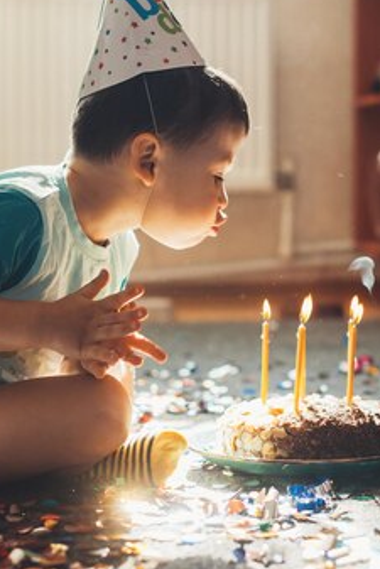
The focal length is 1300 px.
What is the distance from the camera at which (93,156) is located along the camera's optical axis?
4.10ft

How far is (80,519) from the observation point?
1.12 meters

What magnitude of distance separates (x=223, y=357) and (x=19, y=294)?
3.06ft

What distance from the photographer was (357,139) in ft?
9.57

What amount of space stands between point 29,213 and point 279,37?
1966 mm

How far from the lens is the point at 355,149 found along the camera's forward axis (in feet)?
9.60

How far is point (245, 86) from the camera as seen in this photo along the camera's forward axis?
9.75 feet

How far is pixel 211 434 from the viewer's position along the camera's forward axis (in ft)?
4.49

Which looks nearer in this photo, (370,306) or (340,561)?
(340,561)

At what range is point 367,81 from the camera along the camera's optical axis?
2.93 meters

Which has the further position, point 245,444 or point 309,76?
point 309,76

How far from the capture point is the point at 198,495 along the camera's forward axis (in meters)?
1.21

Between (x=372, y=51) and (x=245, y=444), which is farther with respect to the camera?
(x=372, y=51)

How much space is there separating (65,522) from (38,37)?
6.58 ft

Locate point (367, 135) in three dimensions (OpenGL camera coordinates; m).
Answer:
(0.40, 0.34, -2.93)

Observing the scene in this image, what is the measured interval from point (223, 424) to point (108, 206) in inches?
9.5

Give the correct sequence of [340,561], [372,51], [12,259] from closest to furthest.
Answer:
[340,561] → [12,259] → [372,51]

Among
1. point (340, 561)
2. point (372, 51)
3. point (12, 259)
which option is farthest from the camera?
point (372, 51)

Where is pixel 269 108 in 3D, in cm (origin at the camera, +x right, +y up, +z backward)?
(18, 41, -299)

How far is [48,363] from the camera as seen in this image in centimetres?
132

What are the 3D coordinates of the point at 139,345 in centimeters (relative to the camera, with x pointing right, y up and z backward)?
(-4, -5, -112)

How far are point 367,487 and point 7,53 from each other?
1964mm

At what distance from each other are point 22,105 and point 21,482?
5.99 ft
